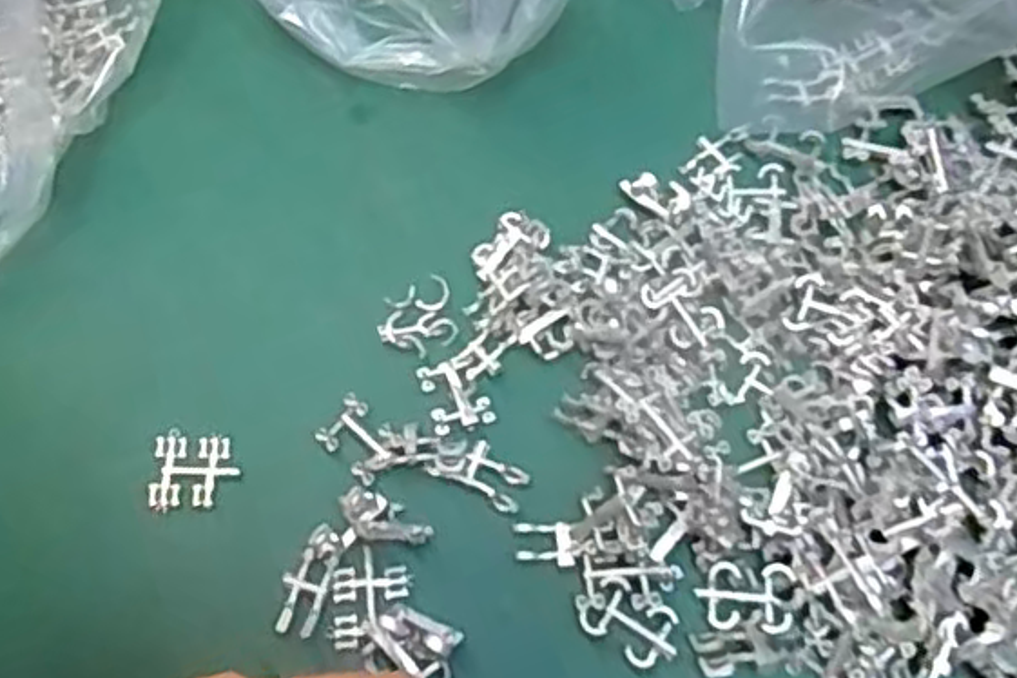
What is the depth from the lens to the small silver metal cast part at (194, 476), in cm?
37.0
